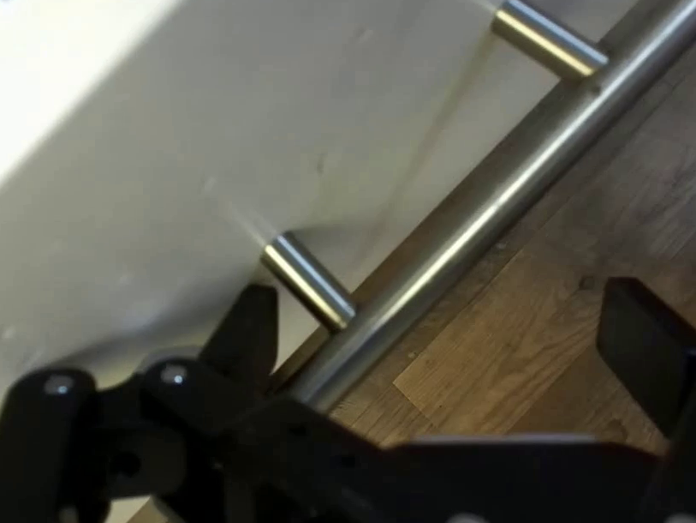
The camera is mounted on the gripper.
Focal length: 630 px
**Question:** Please report the distance between the lens and the spot at pixel <372, 159>. Measure in mm.
**Answer:** 151 mm

**Question:** i need the depth for the handle at <482, 221>
Measure in mm.
**Answer:** 126 mm

**Question:** For this image, determine the depth of the spot at pixel <452, 315>. Measure in mm.
**Answer:** 1025 mm

**Question:** does the spot at pixel <258, 299> exceed 200 mm in distance from the camera
**Answer:** Nope

**Question:** Check: the spot at pixel <660, 40> nearer than 60 mm to camera?
**Answer:** Nope

**Question:** what is distance of the spot at pixel <557, 321> to the camera
Measure in mm.
**Answer:** 980 mm

